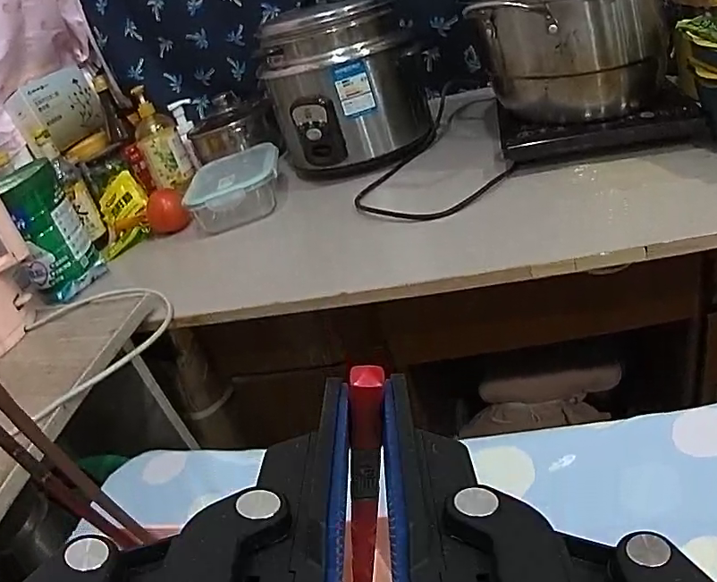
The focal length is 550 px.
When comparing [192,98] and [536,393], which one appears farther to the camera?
[192,98]

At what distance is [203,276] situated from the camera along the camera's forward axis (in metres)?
0.71

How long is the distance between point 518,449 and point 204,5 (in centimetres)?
102.8

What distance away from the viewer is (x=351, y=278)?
594mm

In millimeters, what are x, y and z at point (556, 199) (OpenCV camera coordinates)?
(226, -103, 600)

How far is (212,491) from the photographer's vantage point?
0.44 m

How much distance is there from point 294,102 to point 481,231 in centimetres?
36.8

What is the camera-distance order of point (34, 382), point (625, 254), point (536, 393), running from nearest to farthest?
point (625, 254) → point (34, 382) → point (536, 393)

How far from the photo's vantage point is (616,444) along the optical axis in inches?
13.69

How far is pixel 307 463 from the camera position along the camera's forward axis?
0.302ft

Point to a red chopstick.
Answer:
(364, 517)

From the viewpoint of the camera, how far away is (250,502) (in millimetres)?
76

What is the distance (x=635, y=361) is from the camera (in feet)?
3.30

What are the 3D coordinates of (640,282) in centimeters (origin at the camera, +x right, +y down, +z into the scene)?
(34.4, -0.6, 61.6)

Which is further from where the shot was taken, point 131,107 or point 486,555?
point 131,107

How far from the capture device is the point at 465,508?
0.07m

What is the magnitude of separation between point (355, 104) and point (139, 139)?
1.534ft

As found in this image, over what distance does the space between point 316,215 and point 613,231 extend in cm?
40.2
